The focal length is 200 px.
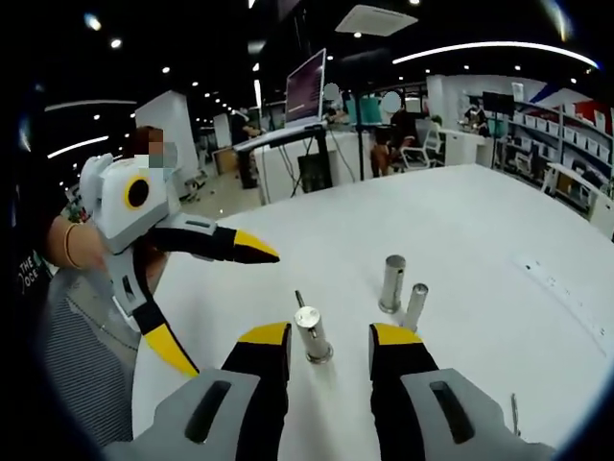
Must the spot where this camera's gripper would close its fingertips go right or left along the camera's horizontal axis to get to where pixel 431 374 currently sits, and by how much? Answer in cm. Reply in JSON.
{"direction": "right", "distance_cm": 3.6}

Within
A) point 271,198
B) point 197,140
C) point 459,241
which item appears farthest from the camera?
point 197,140

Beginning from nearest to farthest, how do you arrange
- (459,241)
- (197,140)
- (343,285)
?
(343,285)
(459,241)
(197,140)

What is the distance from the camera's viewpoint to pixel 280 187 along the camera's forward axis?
197.1cm

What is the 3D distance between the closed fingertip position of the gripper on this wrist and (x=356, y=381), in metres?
0.073

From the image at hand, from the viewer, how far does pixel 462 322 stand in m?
0.164

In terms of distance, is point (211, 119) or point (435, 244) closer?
point (435, 244)

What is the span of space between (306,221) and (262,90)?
202.56 inches

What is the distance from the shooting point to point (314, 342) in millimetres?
144

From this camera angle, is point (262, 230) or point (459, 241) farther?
point (262, 230)

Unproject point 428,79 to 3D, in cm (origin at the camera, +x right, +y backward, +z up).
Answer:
(300.6, -380.6, 430.9)

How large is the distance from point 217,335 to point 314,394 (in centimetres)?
13.0

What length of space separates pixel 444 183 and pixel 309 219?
0.415 metres

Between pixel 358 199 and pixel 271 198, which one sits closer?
pixel 358 199

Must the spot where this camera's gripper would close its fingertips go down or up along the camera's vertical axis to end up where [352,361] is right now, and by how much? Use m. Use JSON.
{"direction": "down", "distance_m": 0.055}

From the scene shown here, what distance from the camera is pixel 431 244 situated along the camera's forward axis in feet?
0.938

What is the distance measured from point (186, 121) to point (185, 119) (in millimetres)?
50

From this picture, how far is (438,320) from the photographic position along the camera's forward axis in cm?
17.5

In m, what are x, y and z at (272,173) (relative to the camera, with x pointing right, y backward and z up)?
(-0.462, -1.892, 0.595)

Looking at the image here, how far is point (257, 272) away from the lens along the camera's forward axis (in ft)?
0.944

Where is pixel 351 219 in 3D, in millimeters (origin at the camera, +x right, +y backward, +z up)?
(60, -387, 28)

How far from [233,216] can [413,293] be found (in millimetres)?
450

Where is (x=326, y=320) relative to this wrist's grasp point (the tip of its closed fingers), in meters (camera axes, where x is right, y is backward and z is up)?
(0.003, -0.079, -0.030)

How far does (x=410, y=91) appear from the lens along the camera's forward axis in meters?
4.296

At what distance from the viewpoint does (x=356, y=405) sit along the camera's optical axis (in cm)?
12.0

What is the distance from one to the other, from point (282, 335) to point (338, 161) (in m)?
2.011

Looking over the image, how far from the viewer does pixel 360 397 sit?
0.416 ft
